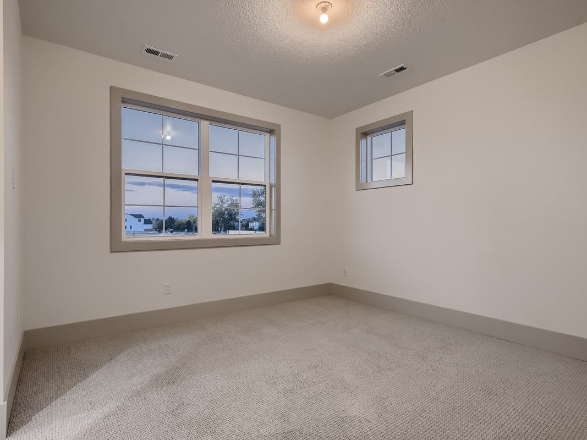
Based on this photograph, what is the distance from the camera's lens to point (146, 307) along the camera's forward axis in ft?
11.3

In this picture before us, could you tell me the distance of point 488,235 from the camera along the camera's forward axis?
10.8 feet

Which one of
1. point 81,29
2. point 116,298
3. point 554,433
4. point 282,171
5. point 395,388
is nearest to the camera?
point 554,433

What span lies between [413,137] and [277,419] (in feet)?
11.2

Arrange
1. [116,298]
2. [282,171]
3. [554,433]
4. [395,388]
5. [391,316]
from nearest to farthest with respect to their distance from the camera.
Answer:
[554,433] < [395,388] < [116,298] < [391,316] < [282,171]

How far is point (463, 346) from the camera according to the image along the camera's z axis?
2.94m

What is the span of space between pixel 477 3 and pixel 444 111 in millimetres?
1338

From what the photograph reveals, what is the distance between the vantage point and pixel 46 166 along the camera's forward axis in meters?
2.92

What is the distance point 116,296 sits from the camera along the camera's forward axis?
3256mm

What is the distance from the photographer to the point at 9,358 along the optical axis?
1.91m

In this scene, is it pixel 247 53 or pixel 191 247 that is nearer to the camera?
pixel 247 53

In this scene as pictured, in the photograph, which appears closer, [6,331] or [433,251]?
[6,331]

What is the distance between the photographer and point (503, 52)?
3143 millimetres

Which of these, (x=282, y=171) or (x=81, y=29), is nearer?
(x=81, y=29)

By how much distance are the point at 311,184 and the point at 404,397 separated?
11.2 feet

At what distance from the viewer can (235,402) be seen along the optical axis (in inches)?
78.4

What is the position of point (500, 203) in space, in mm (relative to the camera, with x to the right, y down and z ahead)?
(2040, -160, 3204)

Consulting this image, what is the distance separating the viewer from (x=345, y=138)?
4897 millimetres

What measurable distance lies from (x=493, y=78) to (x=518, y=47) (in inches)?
12.1

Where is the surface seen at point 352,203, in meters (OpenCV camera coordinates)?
(0.86, -0.24, 4.76)

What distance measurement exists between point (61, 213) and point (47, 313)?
2.99 ft

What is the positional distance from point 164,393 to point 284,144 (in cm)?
345

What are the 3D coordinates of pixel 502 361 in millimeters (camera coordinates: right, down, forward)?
(1698, 1146, 2646)
